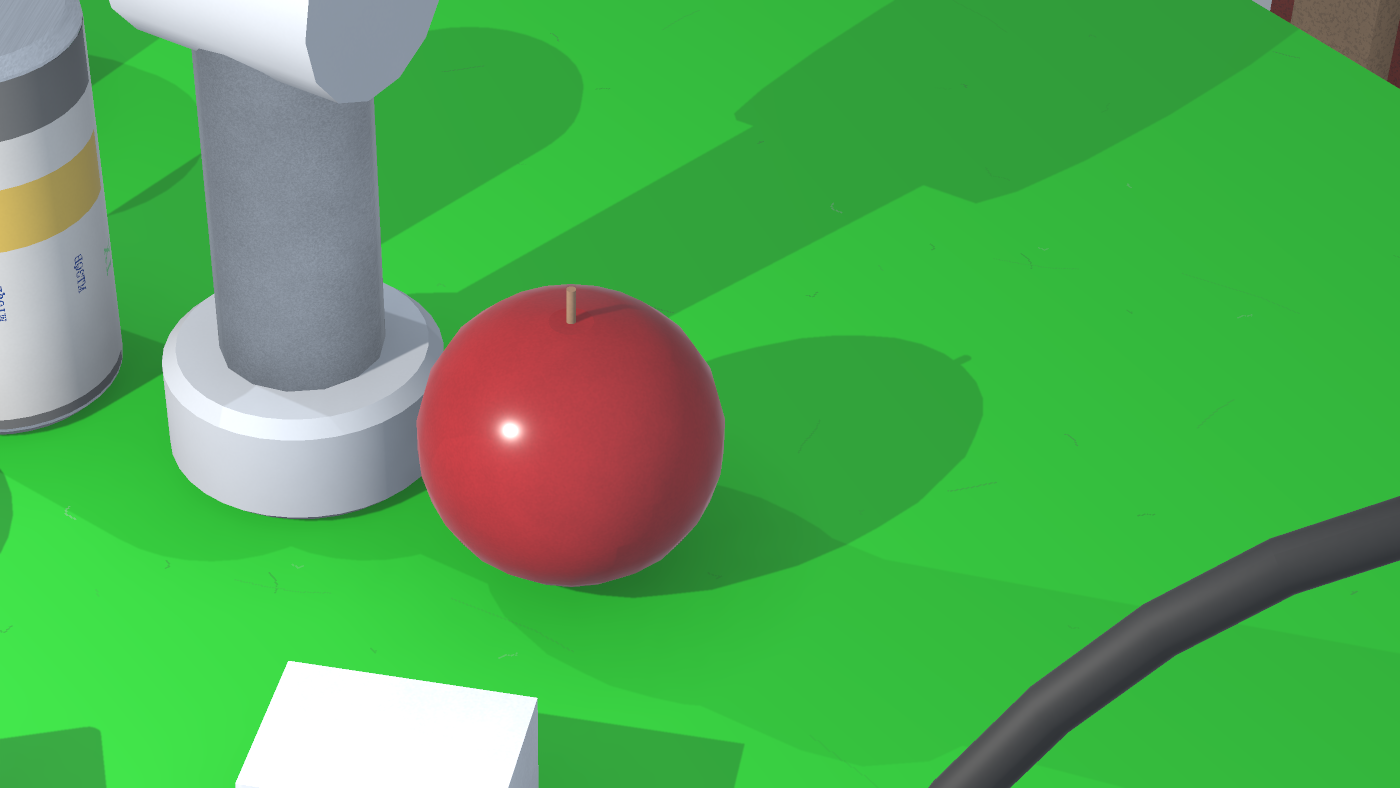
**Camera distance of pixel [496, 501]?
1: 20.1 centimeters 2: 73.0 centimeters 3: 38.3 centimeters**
2

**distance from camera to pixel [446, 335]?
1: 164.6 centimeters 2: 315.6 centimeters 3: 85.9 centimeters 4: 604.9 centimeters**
3

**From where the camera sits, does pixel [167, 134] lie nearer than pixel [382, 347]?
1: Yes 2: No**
2

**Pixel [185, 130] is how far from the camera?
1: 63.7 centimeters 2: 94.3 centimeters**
2

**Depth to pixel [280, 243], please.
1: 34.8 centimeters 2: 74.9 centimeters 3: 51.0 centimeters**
2

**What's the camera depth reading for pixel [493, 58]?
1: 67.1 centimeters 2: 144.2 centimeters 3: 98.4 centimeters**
3

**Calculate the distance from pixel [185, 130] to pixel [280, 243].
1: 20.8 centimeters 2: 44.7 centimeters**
1

